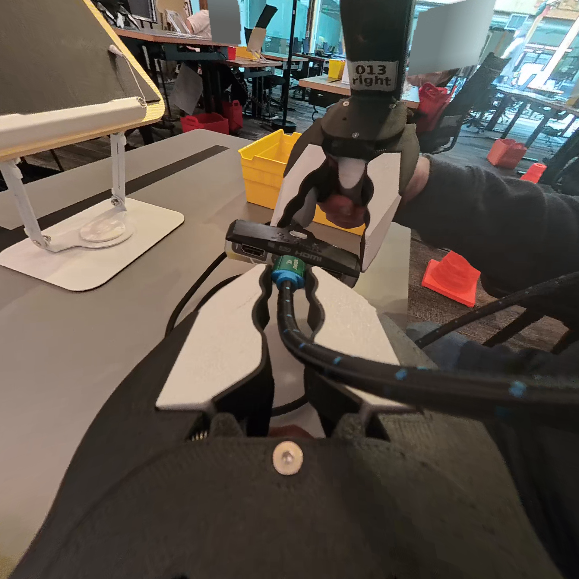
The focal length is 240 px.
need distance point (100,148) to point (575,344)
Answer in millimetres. Close to 3349 mm.
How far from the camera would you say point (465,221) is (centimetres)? Depth: 29.5 cm.
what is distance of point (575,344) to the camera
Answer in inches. 10.0 in.
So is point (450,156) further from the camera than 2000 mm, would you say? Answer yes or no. Yes
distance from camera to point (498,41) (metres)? Roughly 2.983 m from the viewpoint.
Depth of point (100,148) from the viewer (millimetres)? Estimated at 2381 mm.
